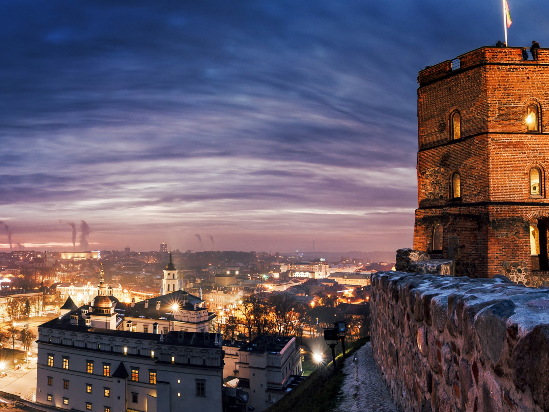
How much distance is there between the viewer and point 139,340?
148 ft

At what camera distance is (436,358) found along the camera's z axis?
16.2ft

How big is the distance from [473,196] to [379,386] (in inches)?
475

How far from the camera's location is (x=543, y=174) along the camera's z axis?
769 inches

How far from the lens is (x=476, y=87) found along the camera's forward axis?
19.5 metres

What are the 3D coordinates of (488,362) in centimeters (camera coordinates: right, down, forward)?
(146, 107, 340)

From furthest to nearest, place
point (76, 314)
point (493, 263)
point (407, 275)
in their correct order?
1. point (76, 314)
2. point (493, 263)
3. point (407, 275)

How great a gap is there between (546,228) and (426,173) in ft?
16.7

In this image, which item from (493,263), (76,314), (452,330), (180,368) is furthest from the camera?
(76,314)

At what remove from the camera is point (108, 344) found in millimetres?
46626

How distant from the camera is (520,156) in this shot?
19.3 meters

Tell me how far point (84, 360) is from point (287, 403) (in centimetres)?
4012

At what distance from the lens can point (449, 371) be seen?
4.46 m

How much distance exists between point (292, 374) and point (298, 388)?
111 feet

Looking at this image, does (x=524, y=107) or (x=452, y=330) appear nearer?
(x=452, y=330)

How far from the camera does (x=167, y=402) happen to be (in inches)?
1627

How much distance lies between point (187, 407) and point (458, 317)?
135 ft

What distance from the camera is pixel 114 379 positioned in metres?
44.2

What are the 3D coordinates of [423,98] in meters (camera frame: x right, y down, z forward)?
(6.54, -4.73, 21.68)

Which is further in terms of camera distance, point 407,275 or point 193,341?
point 193,341

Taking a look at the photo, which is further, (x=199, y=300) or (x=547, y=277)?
(x=199, y=300)

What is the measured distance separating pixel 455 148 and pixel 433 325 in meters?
16.8

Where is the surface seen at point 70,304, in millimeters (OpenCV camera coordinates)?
(-31622, 15231, 74013)
